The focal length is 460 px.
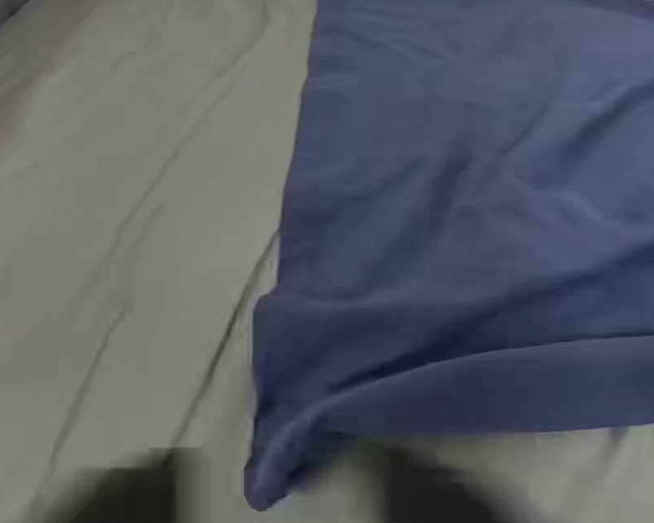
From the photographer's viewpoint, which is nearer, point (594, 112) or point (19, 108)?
point (594, 112)

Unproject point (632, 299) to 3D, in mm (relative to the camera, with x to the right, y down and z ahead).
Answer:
(149, 18, 196)

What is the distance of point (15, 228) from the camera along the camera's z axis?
25.1cm

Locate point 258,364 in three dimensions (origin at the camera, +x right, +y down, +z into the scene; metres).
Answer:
(-0.028, 0.043, 0.188)

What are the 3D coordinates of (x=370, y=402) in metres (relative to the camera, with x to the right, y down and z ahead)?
(0.016, 0.048, 0.155)

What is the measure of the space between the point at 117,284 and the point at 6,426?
0.092 meters

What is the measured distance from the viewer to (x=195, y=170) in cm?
26.9

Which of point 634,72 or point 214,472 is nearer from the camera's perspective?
point 214,472

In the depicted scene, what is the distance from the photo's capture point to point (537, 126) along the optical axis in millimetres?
282

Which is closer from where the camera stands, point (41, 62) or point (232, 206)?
point (232, 206)

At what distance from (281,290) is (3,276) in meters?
0.169

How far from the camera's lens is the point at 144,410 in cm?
18.2

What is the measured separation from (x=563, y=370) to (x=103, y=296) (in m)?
0.213

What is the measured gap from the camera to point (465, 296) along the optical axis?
20.1cm

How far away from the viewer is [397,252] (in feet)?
0.731

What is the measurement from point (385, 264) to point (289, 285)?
4.6 cm

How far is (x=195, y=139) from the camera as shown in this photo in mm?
287

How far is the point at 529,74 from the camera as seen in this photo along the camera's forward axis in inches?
12.66

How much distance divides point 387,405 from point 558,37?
381 mm

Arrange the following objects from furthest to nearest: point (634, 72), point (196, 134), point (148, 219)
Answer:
point (634, 72) → point (196, 134) → point (148, 219)

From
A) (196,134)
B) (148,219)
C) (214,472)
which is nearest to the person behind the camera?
(214,472)

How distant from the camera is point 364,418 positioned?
15.4 centimetres

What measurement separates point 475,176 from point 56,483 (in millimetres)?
261
